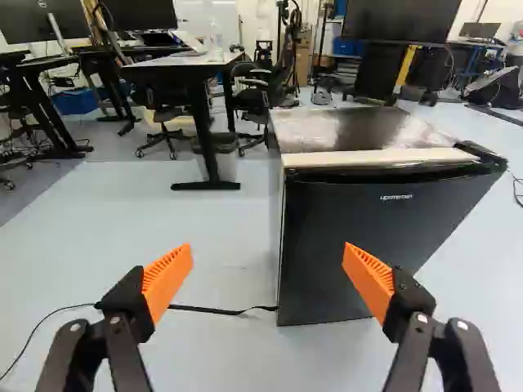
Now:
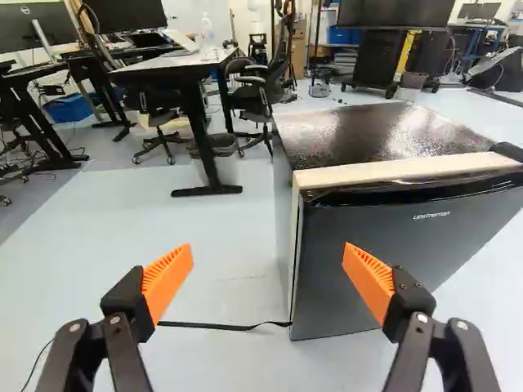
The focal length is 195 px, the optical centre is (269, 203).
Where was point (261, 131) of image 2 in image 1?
[262, 132]
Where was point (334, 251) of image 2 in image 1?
[315, 228]
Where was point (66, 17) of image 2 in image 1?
[80, 13]
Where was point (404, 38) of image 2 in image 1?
[404, 53]
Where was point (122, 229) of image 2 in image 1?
[122, 217]
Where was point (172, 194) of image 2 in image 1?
[173, 188]
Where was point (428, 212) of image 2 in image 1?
[394, 194]
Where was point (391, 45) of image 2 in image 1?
[391, 58]
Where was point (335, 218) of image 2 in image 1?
[315, 194]
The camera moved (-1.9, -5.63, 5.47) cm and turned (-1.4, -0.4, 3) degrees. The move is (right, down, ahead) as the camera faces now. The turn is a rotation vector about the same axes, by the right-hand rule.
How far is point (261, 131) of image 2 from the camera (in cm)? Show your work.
In image 1: (262, 132)
Lens distortion: small
With the camera's turn undone = (262, 132) rotated by (1.4, 0.4, -3) degrees = (259, 127)
Shift in y = 127 - 131 = -4 px, too small to triangulate
Depth ≈ 245.4 cm
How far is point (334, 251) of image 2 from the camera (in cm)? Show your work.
In image 1: (315, 228)
Lens distortion: small
With the camera's turn undone = (315, 228) rotated by (1.4, 0.4, -3) degrees = (317, 221)
Shift in y = 221 - 251 = -30 px
Pixels from centre = 221 - 203 = 18 px
Depth = (focal length × move down - pixels from centre × move ahead) / shift = (195 × (-5.63) - 18 × 5.47) / (-30) = (-1097.85 - 98.46) / (-30) = -1196.31 / (-30) = 39.9 cm
